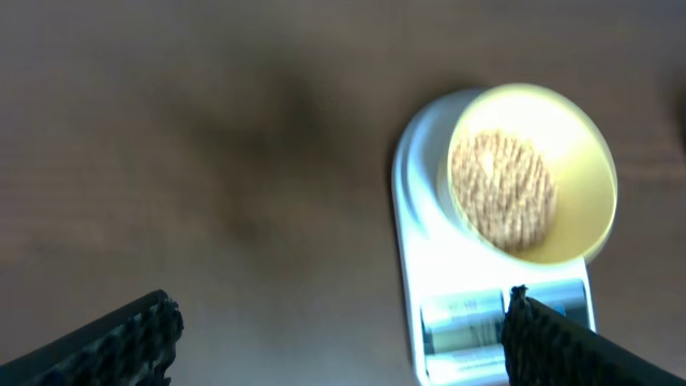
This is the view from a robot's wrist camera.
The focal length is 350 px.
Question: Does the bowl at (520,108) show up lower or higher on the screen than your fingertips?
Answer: higher

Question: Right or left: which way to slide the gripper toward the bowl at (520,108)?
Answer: right

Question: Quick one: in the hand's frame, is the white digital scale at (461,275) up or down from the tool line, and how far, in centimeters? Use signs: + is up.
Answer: -10.0

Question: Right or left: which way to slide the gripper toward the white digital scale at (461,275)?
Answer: right

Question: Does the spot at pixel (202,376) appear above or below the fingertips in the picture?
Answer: below

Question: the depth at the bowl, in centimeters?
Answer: 24.7

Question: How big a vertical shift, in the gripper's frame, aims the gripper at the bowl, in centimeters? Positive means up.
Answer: +1.7

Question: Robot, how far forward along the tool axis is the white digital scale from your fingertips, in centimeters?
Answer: 13.9

